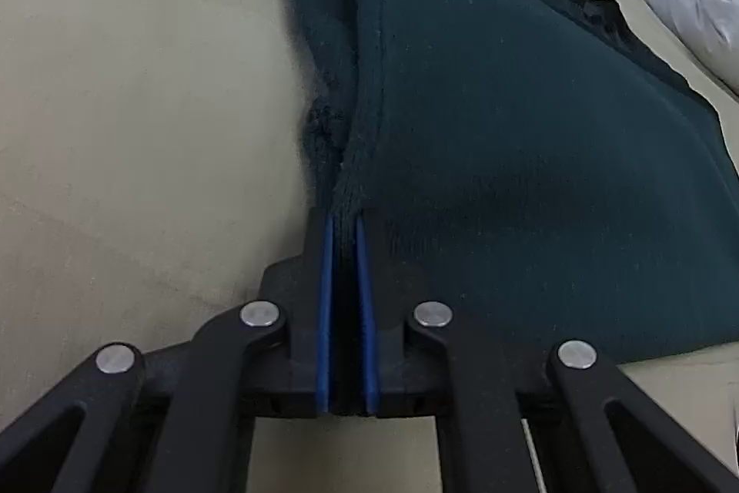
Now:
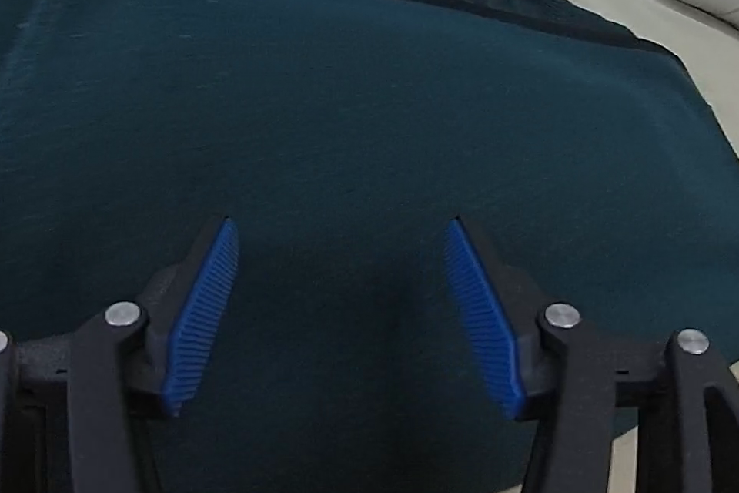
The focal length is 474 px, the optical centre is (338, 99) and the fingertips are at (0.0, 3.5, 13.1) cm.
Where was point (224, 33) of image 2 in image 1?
[483, 5]
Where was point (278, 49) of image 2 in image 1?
[513, 29]
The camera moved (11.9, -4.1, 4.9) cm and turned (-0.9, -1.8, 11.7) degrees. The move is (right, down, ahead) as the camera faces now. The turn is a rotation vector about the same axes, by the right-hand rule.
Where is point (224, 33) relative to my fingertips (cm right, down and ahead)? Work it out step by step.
In image 1: (483, 5)
Lens distortion: small
Corrected for the turn = (483, 5) rotated by (0.9, 1.8, -11.7) degrees = (477, -33)
Shift in x = 477 − 224 = 253 px
Pixels from centre = 477 − 338 = 139 px
Depth = (focal length × move right − pixels from centre × move ahead) ÷ shift = (474 × 11.9 − 139 × 4.9) ÷ 253 = (5640.6 − 681.1) ÷ 253 = 4959.5 ÷ 253 = 19.6 cm
Right of the camera = (x − centre x) × depth ÷ focal length = (224 − 338) × 19.6 ÷ 474 = -4.7 cm
Down from the camera = (y − centre y) × depth ÷ focal length = (33 − 99) × 19.6 ÷ 474 = -2.7 cm
From the fingertips = (right, down, depth) − fingertips = (-4.7, -2.7, 19.6) − (0.0, 3.5, 13.1) = (-4.7, -6.2, 6.5) cm
Between the fingers? no
